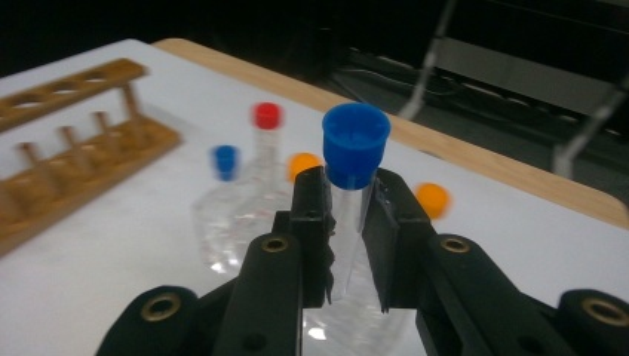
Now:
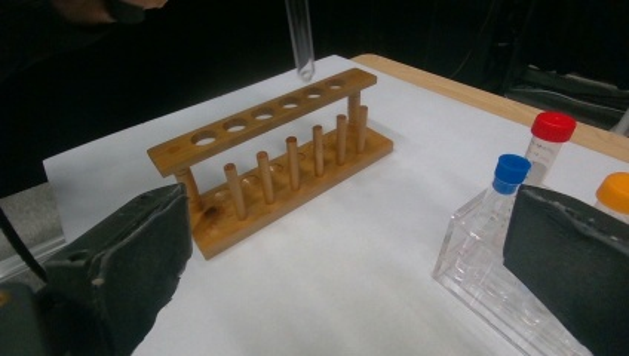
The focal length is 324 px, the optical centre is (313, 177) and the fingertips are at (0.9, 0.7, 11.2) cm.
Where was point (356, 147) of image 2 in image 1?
[135, 143]
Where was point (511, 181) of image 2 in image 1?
[223, 170]
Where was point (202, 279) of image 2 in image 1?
out of view
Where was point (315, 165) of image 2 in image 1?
[78, 170]
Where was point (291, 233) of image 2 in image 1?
[51, 250]
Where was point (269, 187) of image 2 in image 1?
[6, 204]
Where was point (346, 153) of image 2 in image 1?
[123, 151]
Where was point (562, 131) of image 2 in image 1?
[271, 120]
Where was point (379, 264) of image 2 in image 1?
[152, 263]
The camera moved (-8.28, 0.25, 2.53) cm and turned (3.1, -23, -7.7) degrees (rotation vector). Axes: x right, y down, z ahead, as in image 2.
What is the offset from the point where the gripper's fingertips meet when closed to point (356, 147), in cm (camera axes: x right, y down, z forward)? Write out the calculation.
Match in image 1: (135, 143)
Lens distortion: small
With the camera's turn undone = (135, 143) rotated by (-3.1, 23, 7.7) degrees = (284, 151)
Shift in x = 284 − 356 = -72 px
Pixels from centre = 284 − 313 = -29 px
Depth = (focal length × move right − pixels from centre × move ahead) ÷ shift = (324 × (-8.28) − (-29) × 2.53) ÷ (-72) = (-2682.72 − (-73.37)) ÷ (-72) = -2609.35 ÷ (-72) = 36.2 cm
Right of the camera = (x − centre x) × depth ÷ focal length = (356 − 313) × 36.2 ÷ 324 = 4.8 cm
Down from the camera = (y − centre y) × depth ÷ focal length = (147 − 177) × 36.2 ÷ 324 = -3.4 cm
From the fingertips = (right, down, depth) − fingertips = (4.8, -3.4, 36.2) − (0.9, 0.7, 11.2) = (3.9, -4.1, 25.0) cm
Is that point where the fingertips would close? no
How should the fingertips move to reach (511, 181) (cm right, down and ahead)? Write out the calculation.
Match in image 1: (223, 170)
Lens distortion: small
With the camera's turn undone = (223, 170) rotated by (-3.1, 23, 7.7) degrees = (356, 185)
Shift in x = 356 − 511 = -155 px
Pixels from centre = 356 − 313 = 43 px
Depth = (focal length × move right − pixels from centre × move ahead) ÷ shift = (324 × (-8.28) − 43 × 2.53) ÷ (-155) = (-2682.72 − 108.79) ÷ (-155) = -2791.51 ÷ (-155) = 18.0 cm
Right of the camera = (x − centre x) × depth ÷ focal length = (511 − 313) × 18.0 ÷ 324 = 11.0 cm
Down from the camera = (y − centre y) × depth ÷ focal length = (181 − 177) × 18.0 ÷ 324 = 0.2 cm
From the fingertips = (right, down, depth) − fingertips = (11.0, 0.2, 18.0) − (0.9, 0.7, 11.2) = (10.1, -0.5, 6.8) cm
Is that point where the fingertips would close? no
